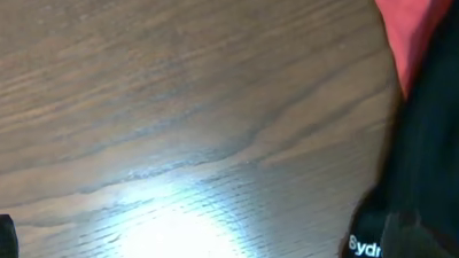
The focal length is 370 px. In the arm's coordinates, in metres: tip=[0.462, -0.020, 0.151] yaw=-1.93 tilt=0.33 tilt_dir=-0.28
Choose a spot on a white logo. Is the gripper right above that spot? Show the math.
White logo: pixel (368, 249)
Spot straight below the gripper: (203, 135)
Gap right in the image: about 0.113 m
Gap up in the image: about -0.076 m
Image right, in the arm's axes = (cos(yaw), sin(yaw)) = (cos(-1.93), sin(-1.93)) = (-0.352, -0.936)
Image up, in the arm's axes = (-sin(yaw), cos(yaw)) = (0.936, -0.352)
Move = gap right * image right + gap up * image up = 0.113 * (-0.352, -0.936) + (-0.076) * (0.936, -0.352) = (-0.111, -0.079) m
New position = tip + move = (0.462, -0.020) + (-0.111, -0.079) = (0.351, -0.099) m
Distance to move = sqrt((-0.111)^2 + (-0.079)^2) = 0.136 m
Lined up (within 0.02 m)? 0.136 >= 0.02, so no
